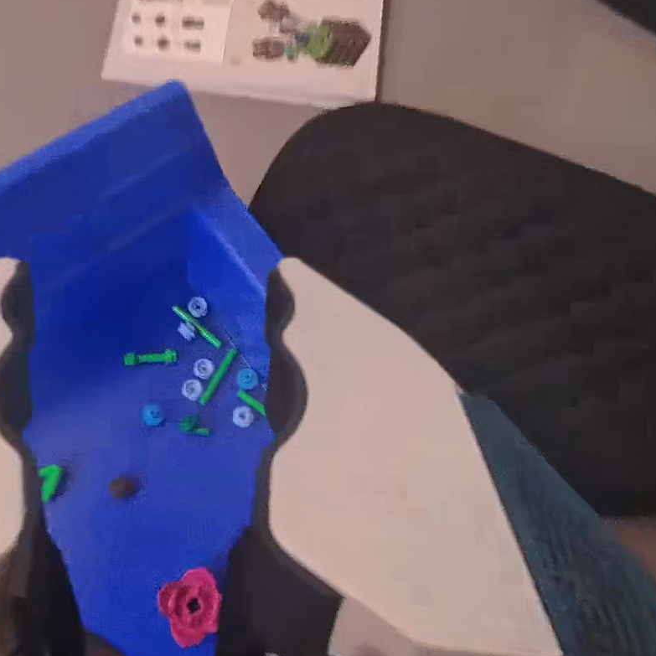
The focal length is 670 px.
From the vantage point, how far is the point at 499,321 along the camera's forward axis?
10.35 inches

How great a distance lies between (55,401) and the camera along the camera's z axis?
23.2 centimetres

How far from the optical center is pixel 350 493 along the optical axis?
0.265 ft

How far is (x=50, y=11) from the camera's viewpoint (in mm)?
291

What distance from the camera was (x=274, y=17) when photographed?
12.12 inches

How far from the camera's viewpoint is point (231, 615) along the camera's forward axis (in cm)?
21.9

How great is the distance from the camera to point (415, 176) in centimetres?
27.6

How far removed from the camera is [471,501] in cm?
8.3
